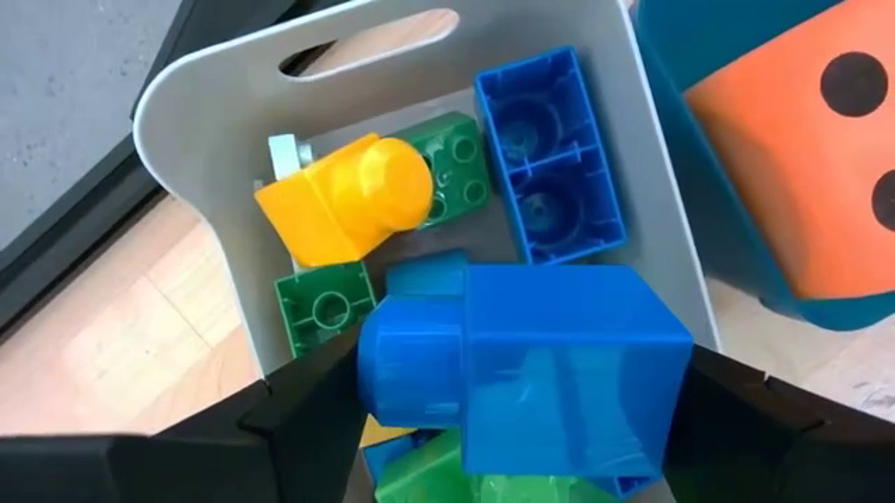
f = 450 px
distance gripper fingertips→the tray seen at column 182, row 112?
Approximately 108 millimetres

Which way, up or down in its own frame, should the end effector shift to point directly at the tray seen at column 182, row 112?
Up

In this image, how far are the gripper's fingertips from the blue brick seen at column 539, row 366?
Approximately 33 millimetres

